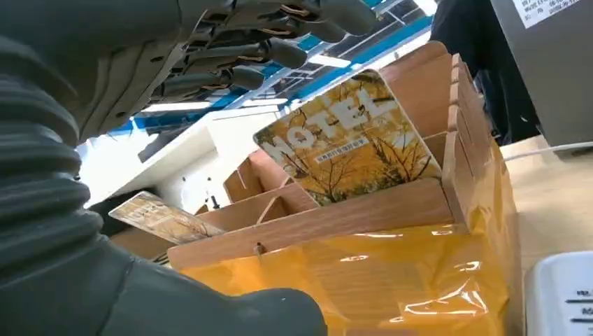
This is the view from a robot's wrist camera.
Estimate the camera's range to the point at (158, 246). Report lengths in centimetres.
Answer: 101.4
